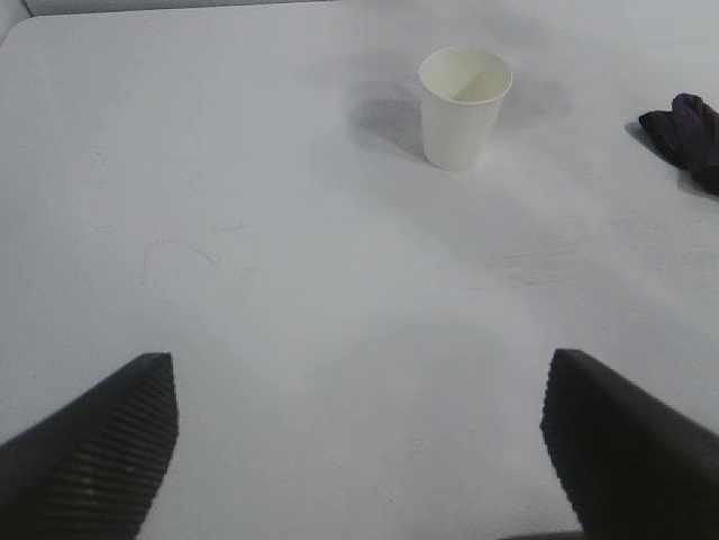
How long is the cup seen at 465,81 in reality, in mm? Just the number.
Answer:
97
